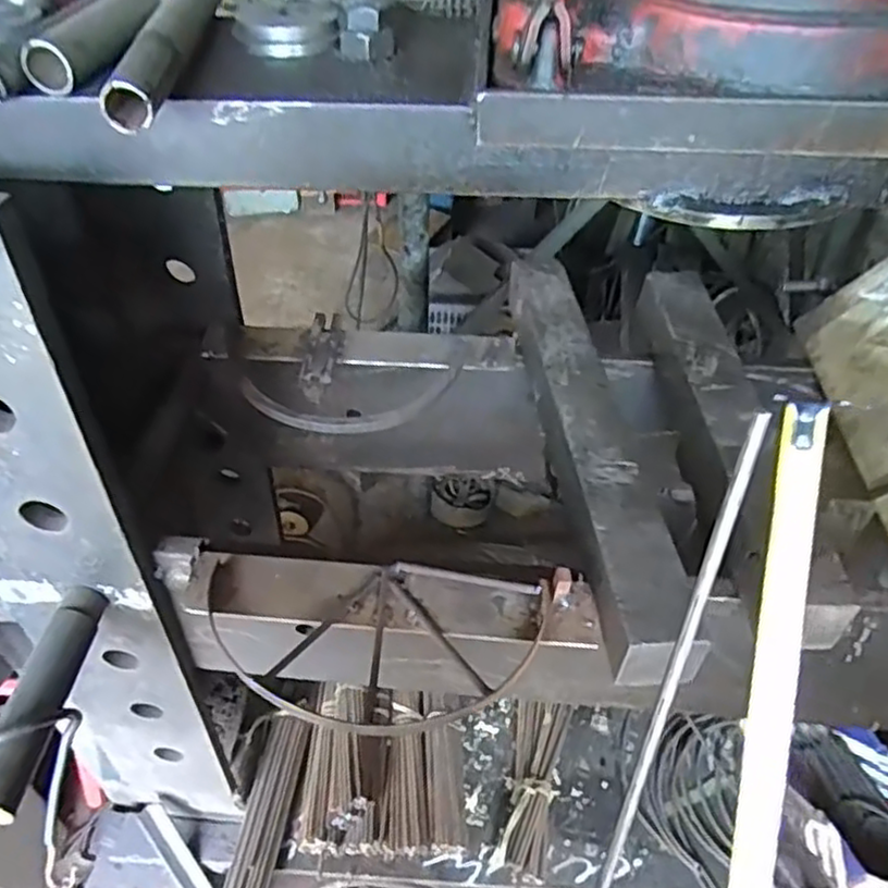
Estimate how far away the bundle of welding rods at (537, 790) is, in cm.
96.9
